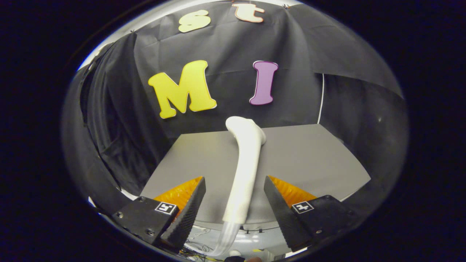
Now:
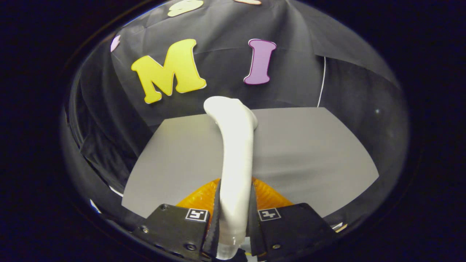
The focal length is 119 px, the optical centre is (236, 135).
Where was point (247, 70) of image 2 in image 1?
[253, 91]
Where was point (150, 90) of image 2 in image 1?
[166, 106]
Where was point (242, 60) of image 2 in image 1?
[247, 82]
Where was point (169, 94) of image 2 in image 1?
[183, 111]
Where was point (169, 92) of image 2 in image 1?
[183, 110]
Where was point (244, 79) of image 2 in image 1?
[250, 100]
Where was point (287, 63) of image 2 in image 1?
[288, 83]
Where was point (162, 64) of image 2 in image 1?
[177, 83]
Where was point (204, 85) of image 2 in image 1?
[215, 105]
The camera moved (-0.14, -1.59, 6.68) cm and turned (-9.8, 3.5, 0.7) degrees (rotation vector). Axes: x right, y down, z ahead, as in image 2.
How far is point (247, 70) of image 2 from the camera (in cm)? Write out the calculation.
In image 1: (253, 91)
Lens distortion: too large to triangulate
Depth: about 52.3 cm
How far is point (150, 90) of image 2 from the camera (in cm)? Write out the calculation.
In image 1: (166, 106)
Lens distortion: too large to triangulate
Depth: about 46.1 cm
